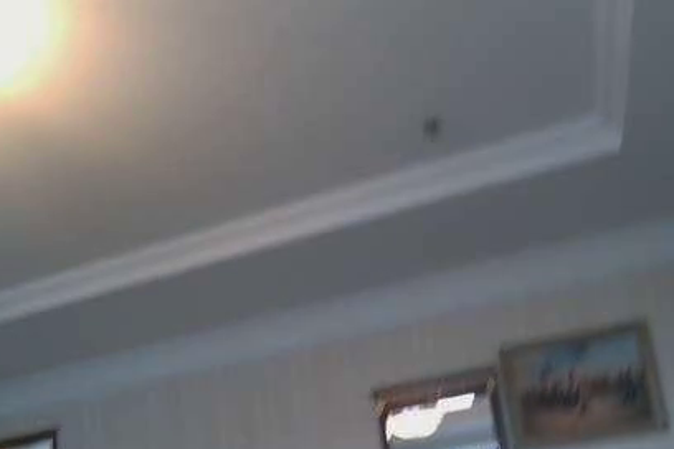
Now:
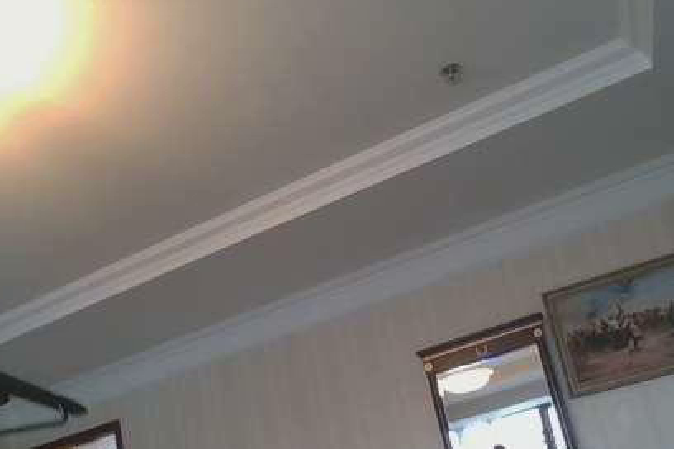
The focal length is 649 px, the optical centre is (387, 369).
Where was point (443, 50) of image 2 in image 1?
[425, 105]
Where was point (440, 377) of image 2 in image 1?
[390, 418]
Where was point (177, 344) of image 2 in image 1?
[127, 357]
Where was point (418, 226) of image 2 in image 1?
[384, 269]
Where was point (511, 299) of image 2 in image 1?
[467, 350]
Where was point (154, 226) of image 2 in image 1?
[118, 239]
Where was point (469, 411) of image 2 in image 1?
out of view
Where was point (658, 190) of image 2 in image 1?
[616, 261]
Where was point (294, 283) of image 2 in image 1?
[254, 310]
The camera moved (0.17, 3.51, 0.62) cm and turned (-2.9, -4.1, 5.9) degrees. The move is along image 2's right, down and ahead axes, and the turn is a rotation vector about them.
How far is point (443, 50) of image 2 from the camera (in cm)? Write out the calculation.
Same point in image 1: (425, 105)
Lens distortion: small
Without the rotation = (425, 105) rotated by (2.9, 4.1, -5.9) degrees = (443, 59)
Shift in y = 59 - 50 = 9 px, too small to triangulate
Depth ≈ 240.7 cm
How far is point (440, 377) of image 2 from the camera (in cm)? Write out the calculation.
Same point in image 1: (390, 418)
Lens distortion: small
Without the rotation = (390, 418) rotated by (2.9, 4.1, -5.9) degrees = (440, 382)
Shift in y = 382 - 377 = 5 px, too small to triangulate
Depth ≈ 379.6 cm
